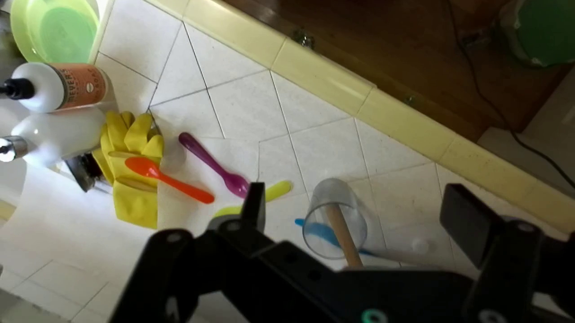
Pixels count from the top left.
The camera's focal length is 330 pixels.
### Tell me if the spot at pixel (457,235) is beyond 0.07m from the camera. True or false?
true

### Is it more than 2.6m from the camera to the spot at pixel (370,32)? True or false?
false

### Depth-wise, the spot at pixel (27,15) or the spot at pixel (111,124): which comes first?
the spot at pixel (111,124)

### Tell me the distance from the viewpoint to the spot at pixel (446,269).
0.595m

